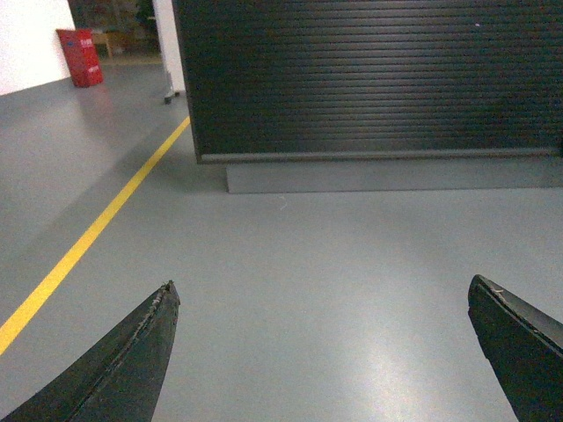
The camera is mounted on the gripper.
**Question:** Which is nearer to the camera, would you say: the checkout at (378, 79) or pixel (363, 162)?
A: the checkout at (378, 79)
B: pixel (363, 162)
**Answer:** A

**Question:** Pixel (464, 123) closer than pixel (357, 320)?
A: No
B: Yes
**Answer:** A

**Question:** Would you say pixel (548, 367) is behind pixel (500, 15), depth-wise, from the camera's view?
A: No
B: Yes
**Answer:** A

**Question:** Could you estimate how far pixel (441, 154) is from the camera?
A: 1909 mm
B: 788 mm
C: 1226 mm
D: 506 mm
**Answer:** C

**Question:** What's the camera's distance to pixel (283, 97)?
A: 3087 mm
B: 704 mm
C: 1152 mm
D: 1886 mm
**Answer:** C

